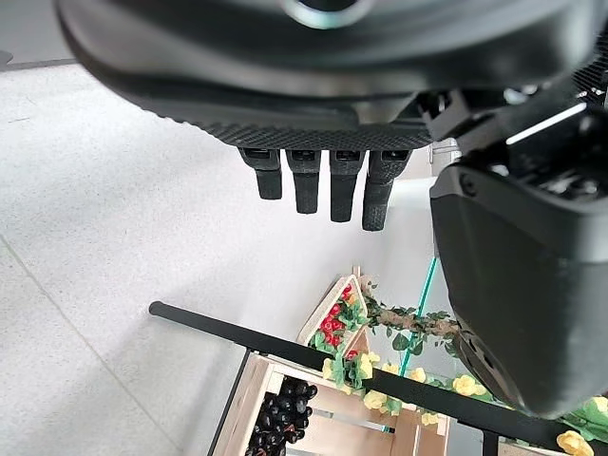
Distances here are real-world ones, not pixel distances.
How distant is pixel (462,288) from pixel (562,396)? 30 mm
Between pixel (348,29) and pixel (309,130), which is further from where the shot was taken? pixel (309,130)
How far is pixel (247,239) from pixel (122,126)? 424 mm
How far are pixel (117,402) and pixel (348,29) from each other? 803 mm
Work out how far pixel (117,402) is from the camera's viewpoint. 603 mm
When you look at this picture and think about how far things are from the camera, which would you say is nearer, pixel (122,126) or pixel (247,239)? pixel (122,126)
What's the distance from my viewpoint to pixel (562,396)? 64 mm
